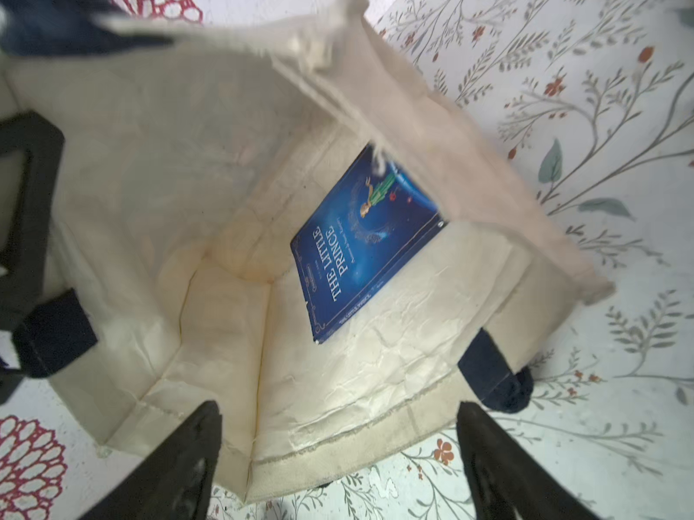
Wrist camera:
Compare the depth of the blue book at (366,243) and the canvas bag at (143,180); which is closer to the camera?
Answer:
It's the canvas bag.
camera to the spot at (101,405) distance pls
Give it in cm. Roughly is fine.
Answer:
I'd say 18 centimeters.
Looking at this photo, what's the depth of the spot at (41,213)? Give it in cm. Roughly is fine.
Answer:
Estimated at 14 centimeters.
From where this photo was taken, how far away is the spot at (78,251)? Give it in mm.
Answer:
167 millimeters.
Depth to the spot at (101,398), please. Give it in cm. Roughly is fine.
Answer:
About 18 centimeters from the camera.
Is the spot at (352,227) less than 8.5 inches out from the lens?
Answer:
no
